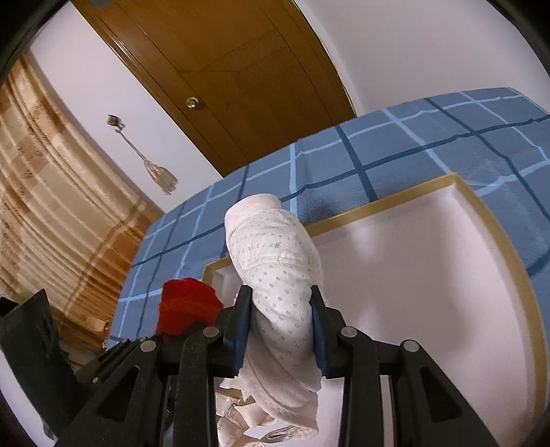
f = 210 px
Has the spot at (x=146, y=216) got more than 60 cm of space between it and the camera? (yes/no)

Yes.

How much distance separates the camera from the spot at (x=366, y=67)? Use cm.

75 cm.

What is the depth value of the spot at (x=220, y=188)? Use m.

0.45 m.

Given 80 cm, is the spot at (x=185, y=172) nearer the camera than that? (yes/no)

No.

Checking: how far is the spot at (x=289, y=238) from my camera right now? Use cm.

11 cm.

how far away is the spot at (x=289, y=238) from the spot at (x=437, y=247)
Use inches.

6 in.

